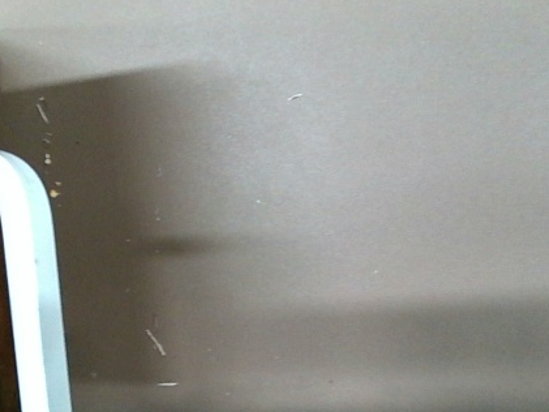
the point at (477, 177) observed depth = 24.7 centimeters
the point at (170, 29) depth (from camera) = 26.4 centimeters
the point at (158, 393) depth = 26.8 centimeters
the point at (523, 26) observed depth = 24.4 centimeters
